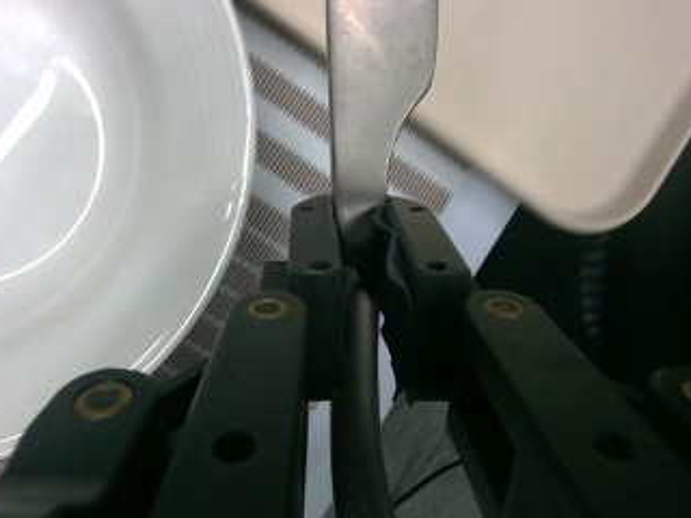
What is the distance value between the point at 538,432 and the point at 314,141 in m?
0.15

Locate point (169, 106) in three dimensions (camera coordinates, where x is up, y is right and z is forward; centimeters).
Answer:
(5.1, -5.9, 15.4)

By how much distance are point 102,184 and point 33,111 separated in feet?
0.12

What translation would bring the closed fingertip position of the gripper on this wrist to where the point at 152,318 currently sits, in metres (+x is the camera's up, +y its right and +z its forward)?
(-0.018, -0.069, 0.040)

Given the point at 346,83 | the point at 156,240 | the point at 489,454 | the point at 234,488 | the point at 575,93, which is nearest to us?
the point at 234,488

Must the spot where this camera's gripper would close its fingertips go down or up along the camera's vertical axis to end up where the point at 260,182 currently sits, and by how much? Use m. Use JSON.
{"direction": "up", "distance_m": 0.033}

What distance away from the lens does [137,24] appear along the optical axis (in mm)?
150

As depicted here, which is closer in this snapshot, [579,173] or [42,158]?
[42,158]

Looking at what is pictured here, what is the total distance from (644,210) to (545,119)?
65 mm

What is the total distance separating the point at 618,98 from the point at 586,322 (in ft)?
0.33

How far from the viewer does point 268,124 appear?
186 mm

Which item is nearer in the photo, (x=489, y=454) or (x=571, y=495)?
(x=571, y=495)

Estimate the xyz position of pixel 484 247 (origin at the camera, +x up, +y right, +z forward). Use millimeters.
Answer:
(5, 59, 203)

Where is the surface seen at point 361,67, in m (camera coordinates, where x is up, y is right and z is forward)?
(0.039, 0.003, 0.096)

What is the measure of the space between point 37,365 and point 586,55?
9.82 inches

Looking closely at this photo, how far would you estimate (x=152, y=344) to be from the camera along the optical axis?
0.15m

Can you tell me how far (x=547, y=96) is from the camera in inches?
8.07

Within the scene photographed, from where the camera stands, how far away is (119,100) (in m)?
0.16

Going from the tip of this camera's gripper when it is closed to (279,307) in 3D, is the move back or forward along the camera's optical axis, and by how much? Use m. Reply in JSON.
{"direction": "back", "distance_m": 0.035}

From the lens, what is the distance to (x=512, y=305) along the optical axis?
0.261 ft

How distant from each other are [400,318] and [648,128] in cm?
19.3

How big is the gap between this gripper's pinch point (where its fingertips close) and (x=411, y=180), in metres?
0.10

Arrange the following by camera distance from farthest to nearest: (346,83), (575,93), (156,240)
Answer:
(575,93), (156,240), (346,83)

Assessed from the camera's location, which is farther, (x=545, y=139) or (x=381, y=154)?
(x=545, y=139)

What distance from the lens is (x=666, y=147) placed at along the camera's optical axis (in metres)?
0.21

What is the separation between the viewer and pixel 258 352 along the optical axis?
66mm

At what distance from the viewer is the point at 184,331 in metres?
0.15
